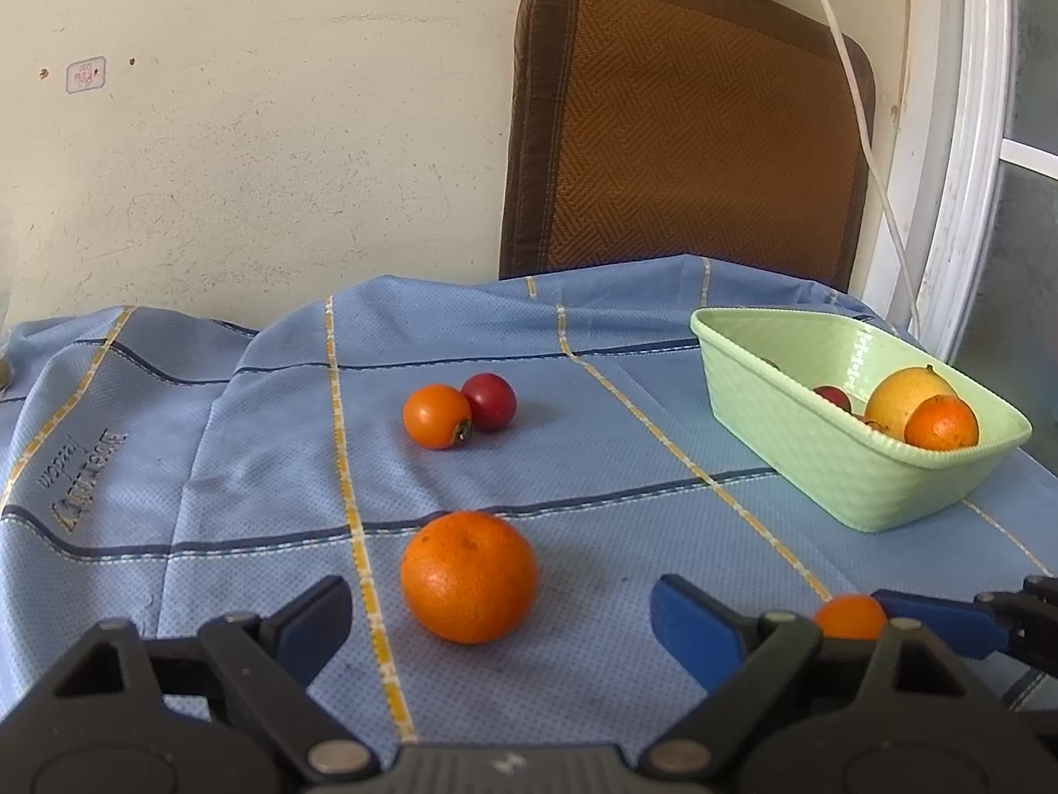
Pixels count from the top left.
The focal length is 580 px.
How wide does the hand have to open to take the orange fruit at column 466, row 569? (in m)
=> Roughly 0.039 m
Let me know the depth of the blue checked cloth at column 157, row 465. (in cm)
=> Roughly 22.6 cm
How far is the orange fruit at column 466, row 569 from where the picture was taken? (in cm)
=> Roughly 15.2 cm
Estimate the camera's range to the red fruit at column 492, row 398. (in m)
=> Roughly 0.265 m
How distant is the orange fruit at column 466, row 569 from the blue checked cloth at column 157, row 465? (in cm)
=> Roughly 16.8 cm
